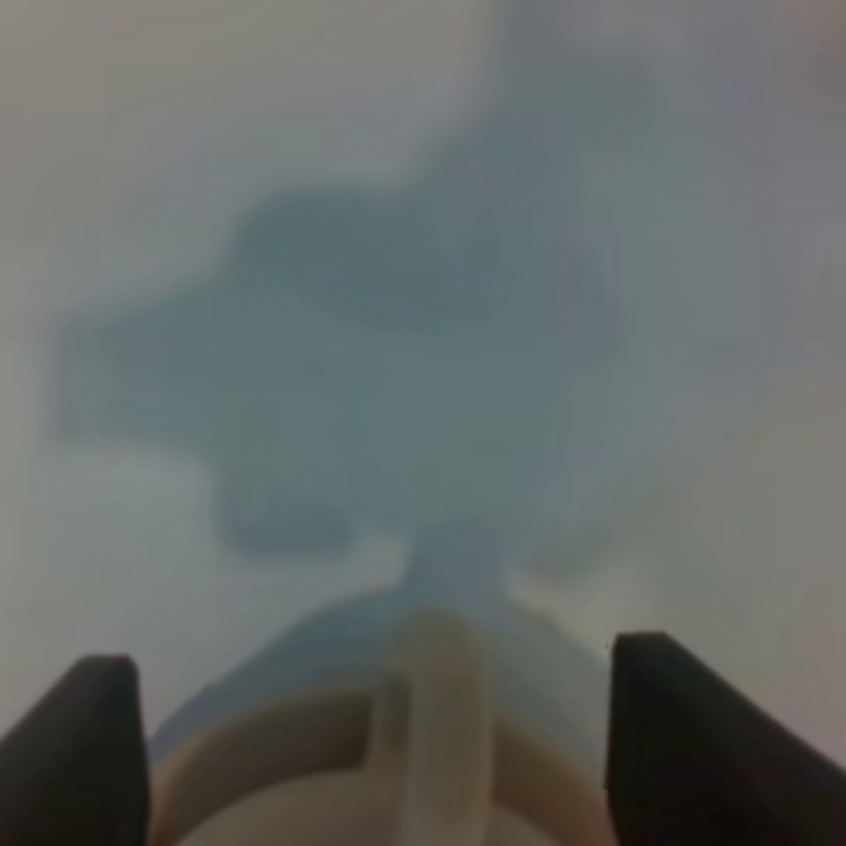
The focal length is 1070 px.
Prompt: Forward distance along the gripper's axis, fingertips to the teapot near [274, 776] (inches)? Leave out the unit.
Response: 2.4

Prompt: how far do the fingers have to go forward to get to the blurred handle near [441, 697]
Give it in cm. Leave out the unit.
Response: 6.7

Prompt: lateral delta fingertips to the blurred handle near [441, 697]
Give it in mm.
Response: right 20

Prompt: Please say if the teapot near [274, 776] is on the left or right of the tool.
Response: left

